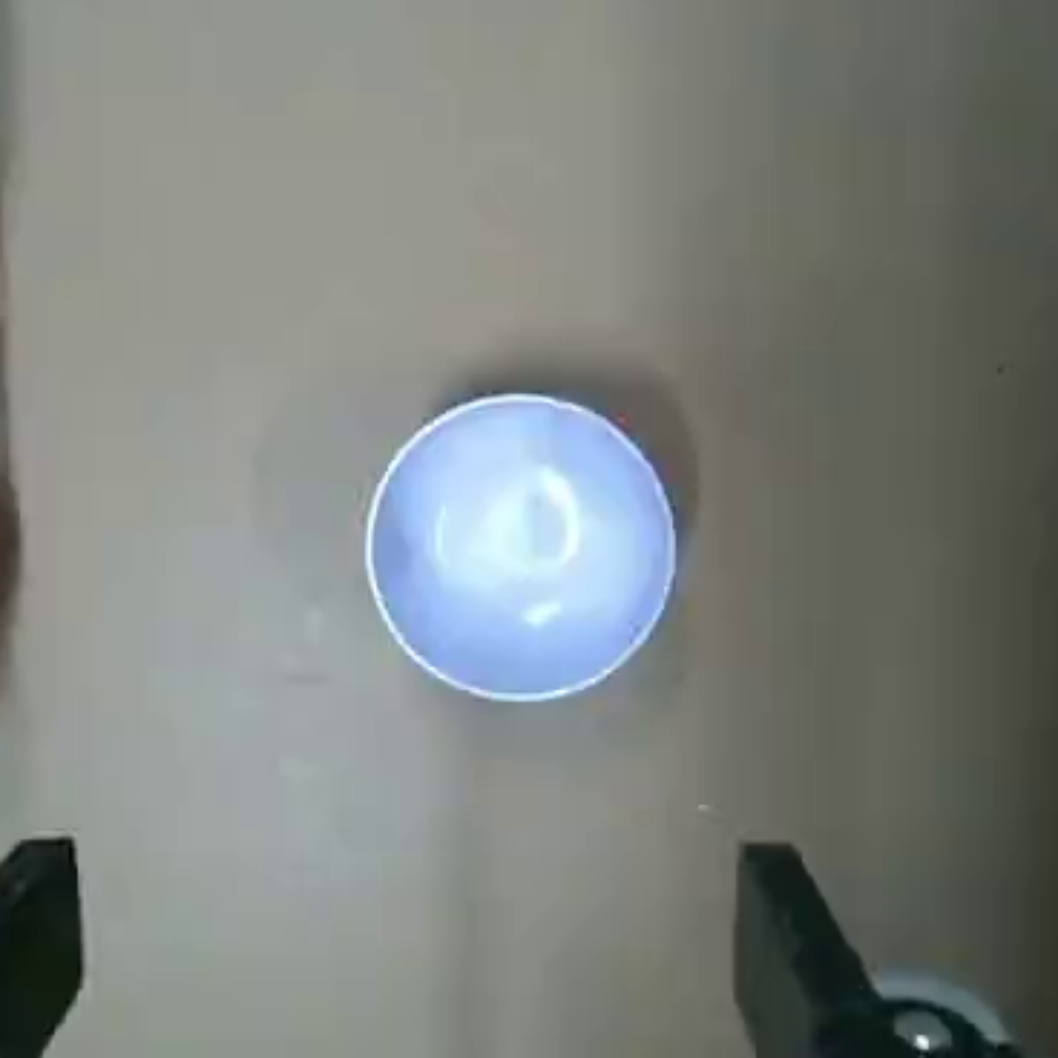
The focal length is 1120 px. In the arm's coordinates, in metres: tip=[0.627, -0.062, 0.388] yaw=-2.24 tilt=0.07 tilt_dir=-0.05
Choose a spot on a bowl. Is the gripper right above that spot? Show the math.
Bowl: at (516, 518)
Where the gripper would land: (501, 549)
Gap right in the image ≈ 0.006 m
Gap up in the image ≈ 0.015 m
Image right, in the arm's axes = (cos(yaw), sin(yaw)) = (cos(-2.24), sin(-2.24)) = (-0.620, -0.784)
Image up, in the arm's axes = (-sin(yaw), cos(yaw)) = (0.784, -0.620)
Move = gap right × image right + gap up × image up = 0.006 × (-0.620, -0.784) + 0.015 × (0.784, -0.620) = (0.008, -0.014) m
New position = tip + move = (0.627, -0.062) + (0.008, -0.014) = (0.635, -0.076) m
Distance to move = √(0.008² + (-0.014)²) = 0.016 m
Lined up (within 0.02 m)? 0.016 < 0.02, so yes
